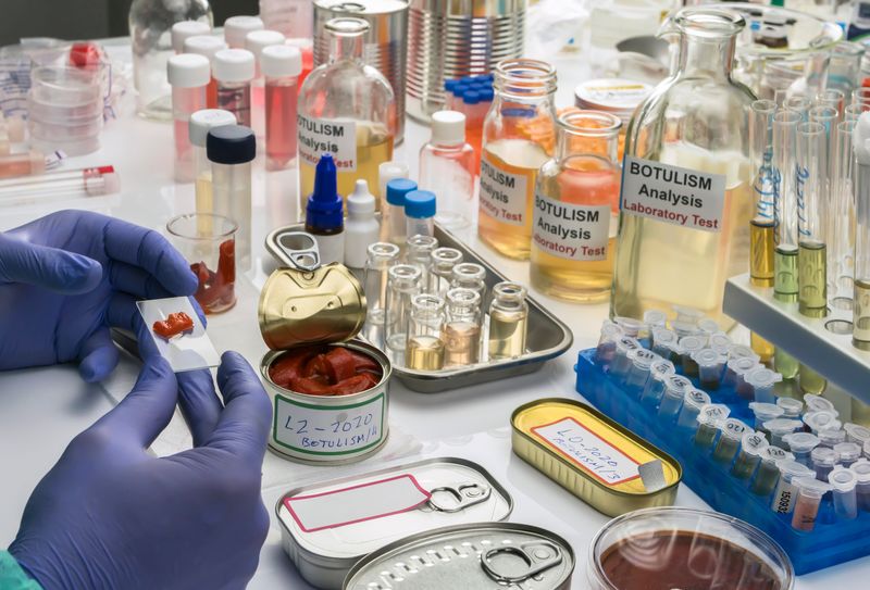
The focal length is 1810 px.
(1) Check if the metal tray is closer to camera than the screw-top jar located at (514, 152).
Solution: yes
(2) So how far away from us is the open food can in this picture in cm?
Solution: roughly 92.9 centimeters
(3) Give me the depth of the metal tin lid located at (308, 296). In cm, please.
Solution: roughly 93.1 centimeters
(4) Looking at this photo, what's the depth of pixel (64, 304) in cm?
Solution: roughly 98.8 centimeters
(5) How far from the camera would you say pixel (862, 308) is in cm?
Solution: roughly 89.8 centimeters
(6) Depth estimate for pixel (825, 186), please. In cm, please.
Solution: roughly 96.7 centimeters
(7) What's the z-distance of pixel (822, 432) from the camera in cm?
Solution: roughly 87.8 centimeters
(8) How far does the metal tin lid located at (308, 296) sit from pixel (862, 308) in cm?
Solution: roughly 28.0 centimeters
